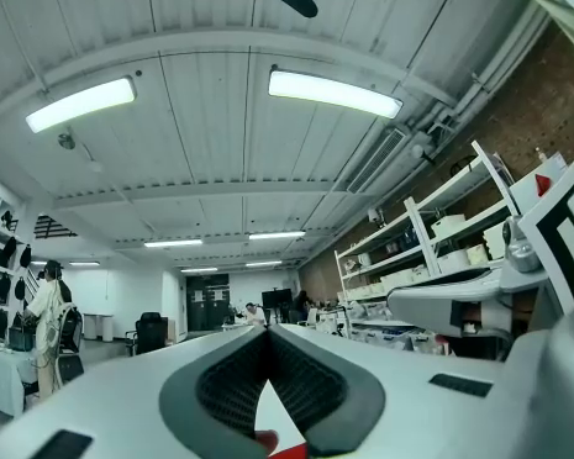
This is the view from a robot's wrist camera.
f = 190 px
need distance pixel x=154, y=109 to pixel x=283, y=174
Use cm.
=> The distance is about 172 cm.
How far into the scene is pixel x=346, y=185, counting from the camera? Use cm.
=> 293 cm, roughly.
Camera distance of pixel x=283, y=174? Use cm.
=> 253 cm or so.
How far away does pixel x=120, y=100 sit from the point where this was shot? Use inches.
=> 35 in from the camera.
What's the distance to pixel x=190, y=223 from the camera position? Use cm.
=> 331 cm or so.
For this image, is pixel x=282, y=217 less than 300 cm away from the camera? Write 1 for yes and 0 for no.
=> 0
